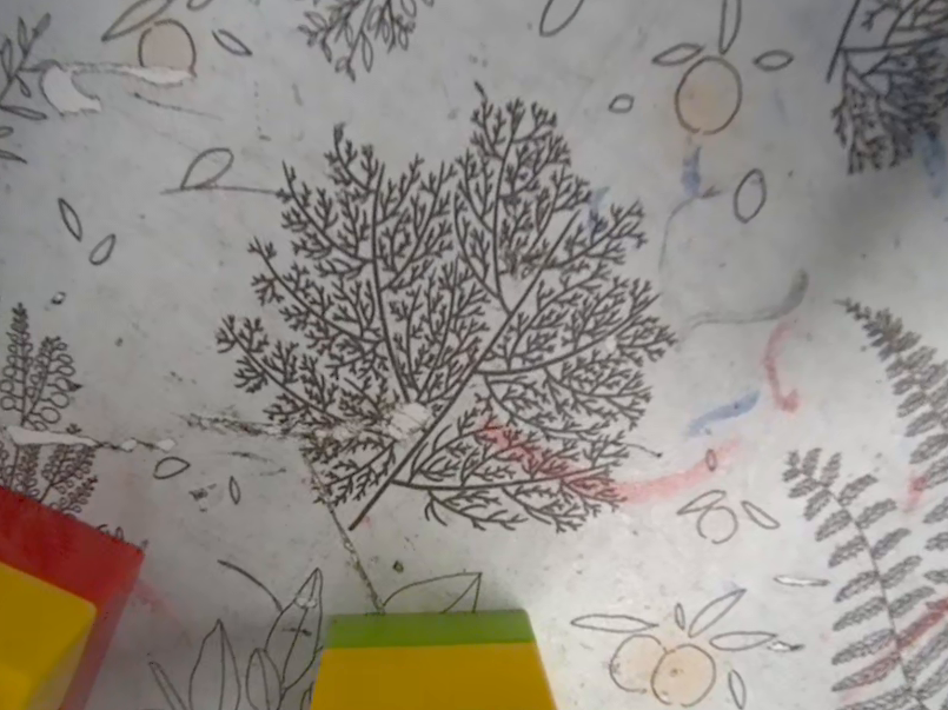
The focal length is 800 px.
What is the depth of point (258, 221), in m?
0.110
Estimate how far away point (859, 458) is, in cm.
12.1
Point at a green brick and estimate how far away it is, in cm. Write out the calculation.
Location: (352, 630)
Endpoints: (327, 632), (530, 626)
Span in pixels = √((530 - 327)² + (632 - 626)²) = 203 px
Physical span ≈ 3.1 cm
Distance = focal length · physical span / span in pixels = 800 · 3.1 / 203 = 12.2 cm
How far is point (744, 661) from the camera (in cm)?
12.9
